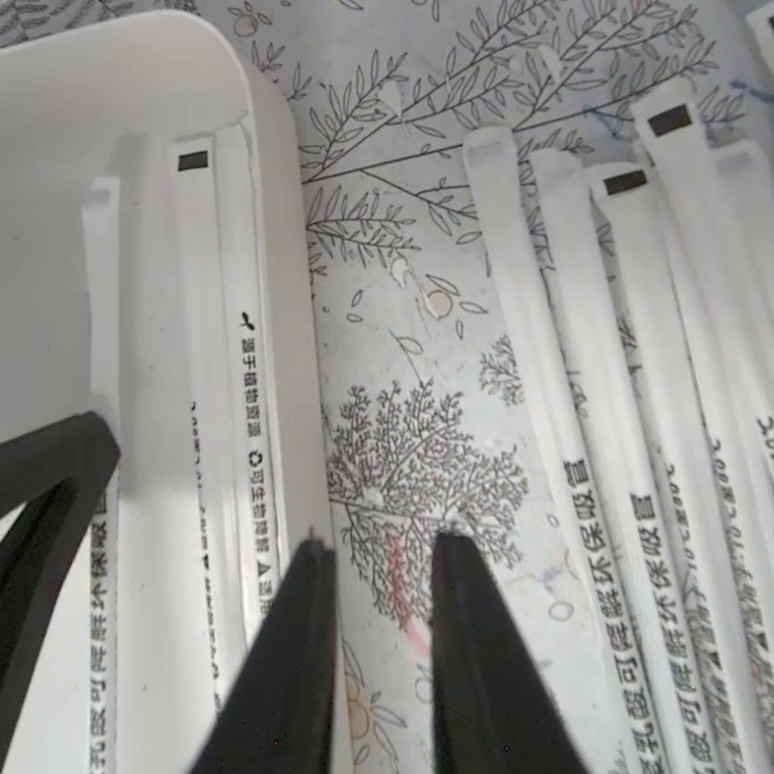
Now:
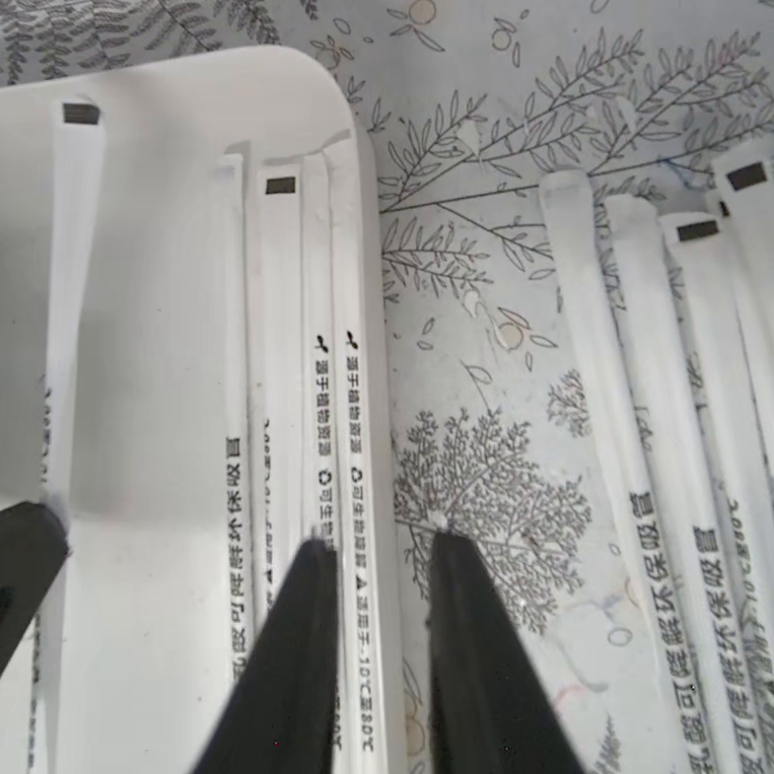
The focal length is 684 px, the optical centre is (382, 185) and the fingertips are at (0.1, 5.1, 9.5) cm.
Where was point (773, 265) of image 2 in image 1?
[701, 214]
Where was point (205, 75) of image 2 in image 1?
[105, 47]
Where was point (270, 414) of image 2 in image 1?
[197, 396]
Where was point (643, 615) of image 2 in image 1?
[583, 588]
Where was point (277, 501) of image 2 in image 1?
[209, 485]
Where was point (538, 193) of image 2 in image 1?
[462, 152]
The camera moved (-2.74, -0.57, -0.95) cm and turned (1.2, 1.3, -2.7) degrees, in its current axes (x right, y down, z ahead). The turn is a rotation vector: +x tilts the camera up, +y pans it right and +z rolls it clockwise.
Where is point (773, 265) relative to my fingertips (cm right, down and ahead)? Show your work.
In image 1: (701, 214)
Lens distortion: small
Corrected for the turn = (701, 214) rotated by (-1.2, -1.3, 2.7) degrees = (681, 242)
Disparity in x = 681 - 773 = -92 px
Pixels from centre = 681 - 382 = 299 px
Depth = (focal length * move right - pixels from centre * move ahead) / disparity = (684 * (-2.74) - 299 * (-0.95)) / (-92) = (-1874.16 - (-284.05)) / (-92) = -1590.11 / (-92) = 17.3 cm
Right of the camera = (x - centre x) * depth / focal length = (773 - 382) * 17.3 / 684 = 9.9 cm
Down from the camera = (y - centre y) * depth / focal length = (265 - 185) * 17.3 / 684 = 2.0 cm
Offset = (right, down, depth) - fingertips = (9.9, 2.0, 17.3) - (0.1, 5.1, 9.5) = (9.8, -3.1, 7.8) cm
Between the fingers? no
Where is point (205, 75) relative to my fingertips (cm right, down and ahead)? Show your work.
In image 1: (105, 47)
Lens distortion: small
Corrected for the turn = (105, 47) rotated by (-1.2, -1.3, 2.7) degrees = (95, 47)
Disparity in x = 95 - 205 = -110 px
Pixels from centre = 95 - 382 = -287 px
Depth = (focal length * move right - pixels from centre * move ahead) / disparity = (684 * (-2.74) - (-287) * (-0.95)) / (-110) = (-1874.16 - 272.65) / (-110) = -2146.81 / (-110) = 19.5 cm
Right of the camera ~ -5.0 cm
Down from the camera ~ -2.9 cm
Offset = (right, down, depth) - fingertips = (-5.0, -2.9, 19.5) - (0.1, 5.1, 9.5) = (-5.1, -8.0, 10.0) cm
Between the fingers? no
